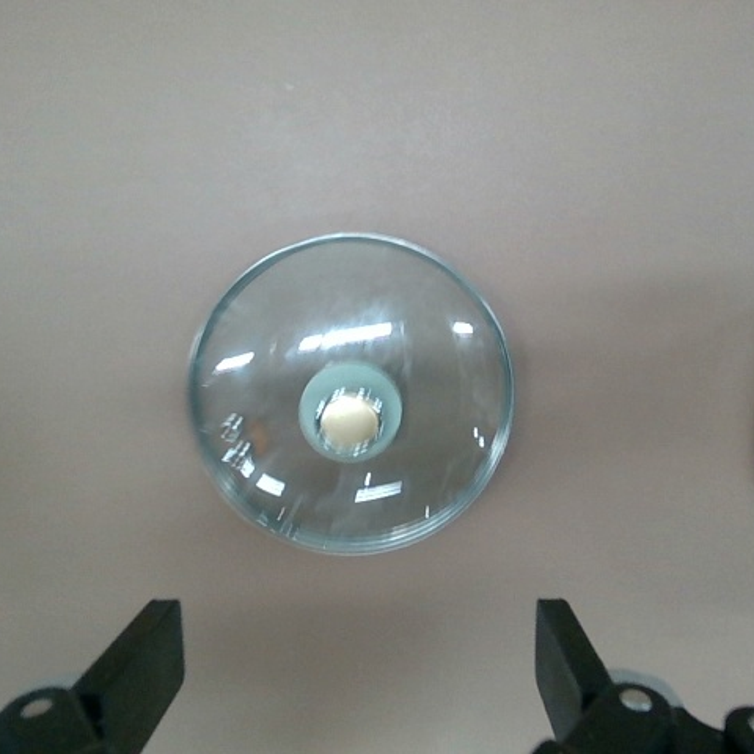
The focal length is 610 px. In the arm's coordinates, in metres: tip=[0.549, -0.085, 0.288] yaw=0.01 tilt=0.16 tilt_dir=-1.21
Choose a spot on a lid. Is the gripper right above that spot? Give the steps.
Lid: at (352, 395)
Spot straight below the gripper: (362, 378)
Gap right in the picture ≈ -0.007 m
Gap up in the picture ≈ -0.011 m
Picture right, in the arm's axes = (cos(yaw), sin(yaw)) = (cos(0.01), sin(0.01)) = (1.000, 0.010)
Picture up, in the arm's axes = (-sin(yaw), cos(yaw)) = (-0.010, 1.000)
Move = gap right × picture right + gap up × picture up = -0.007 × (1.000, 0.010) + (-0.011) × (-0.010, 1.000) = (-0.007, -0.011) m
New position = tip + move = (0.549, -0.085) + (-0.007, -0.011) = (0.542, -0.096) m
Distance to move = √((-0.007)² + (-0.011)²) = 0.013 m
Lined up (within 0.02 m)? 0.013 < 0.02, so yes
